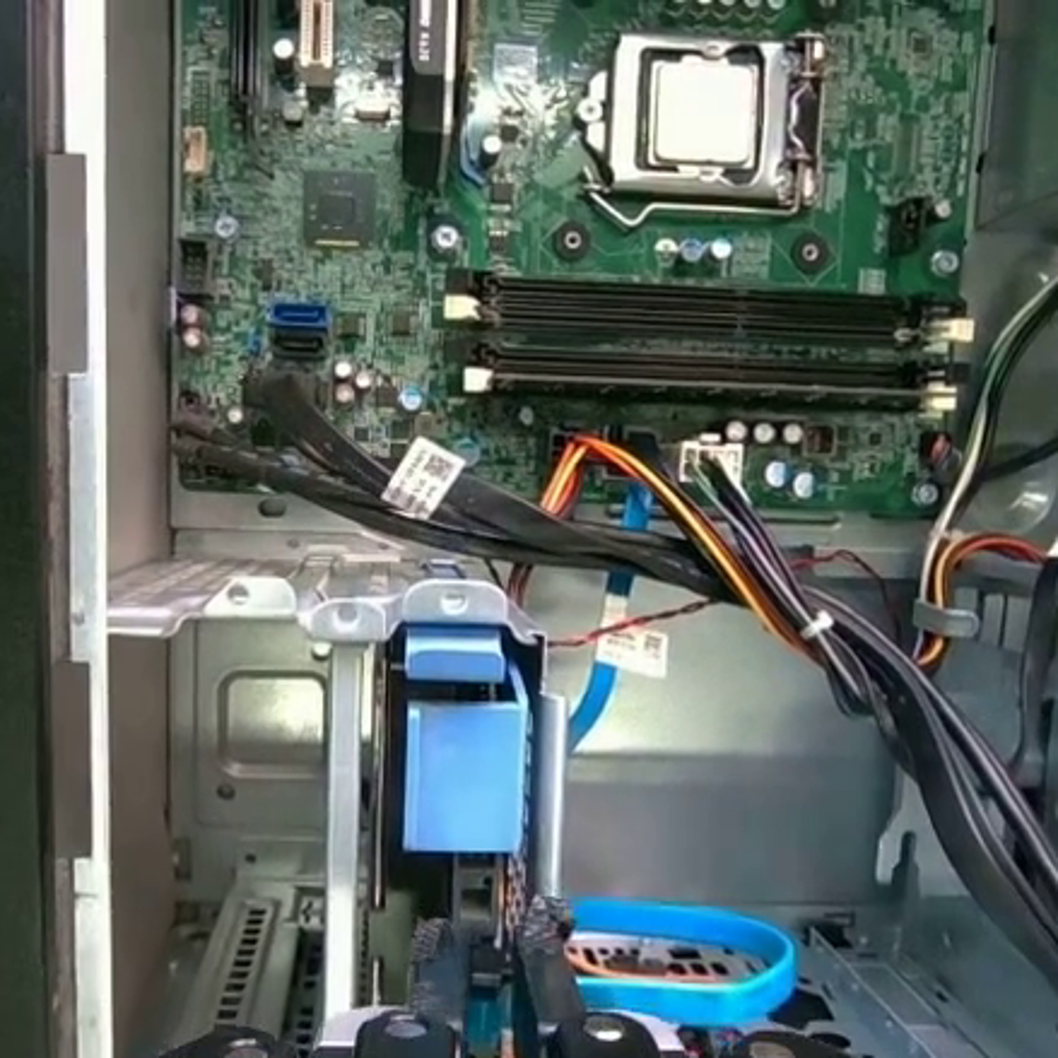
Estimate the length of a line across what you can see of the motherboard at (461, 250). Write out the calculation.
Physical span ≈ 24.0 cm
Opposite edges: (176, 245), (959, 260)
Apparent span = √((959 - 176)² + (260 - 245)²) = 783 px
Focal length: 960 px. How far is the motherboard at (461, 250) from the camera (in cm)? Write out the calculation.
Distance = focal length · physical span / apparent span = 960 · 24.0 / 783 = 29.4 cm
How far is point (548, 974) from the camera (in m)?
0.130
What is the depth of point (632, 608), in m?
0.266
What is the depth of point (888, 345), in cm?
29.2
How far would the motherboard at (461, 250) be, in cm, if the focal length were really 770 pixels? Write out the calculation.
Distance = focal length · physical span / apparent span = 770 · 24.0 / 783 = 23.6 cm
